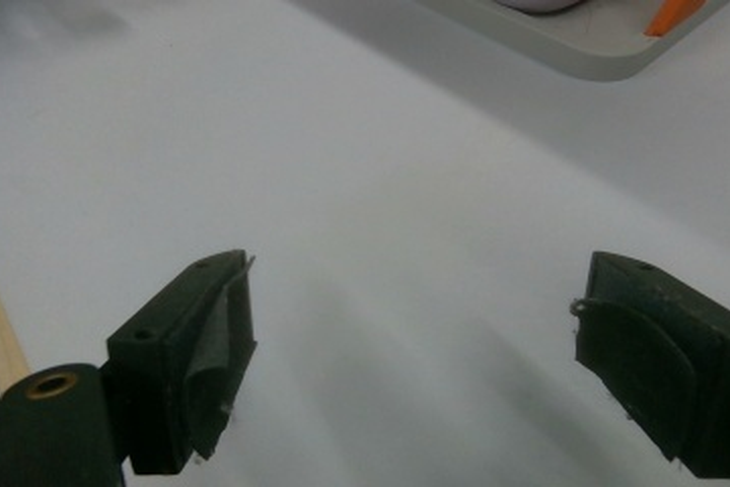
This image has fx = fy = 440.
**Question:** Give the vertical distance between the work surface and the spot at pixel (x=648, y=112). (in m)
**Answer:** About 0.000 m.

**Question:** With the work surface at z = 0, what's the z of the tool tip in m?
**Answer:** About 0.027 m.

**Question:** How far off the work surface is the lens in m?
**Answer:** About 0.123 m.

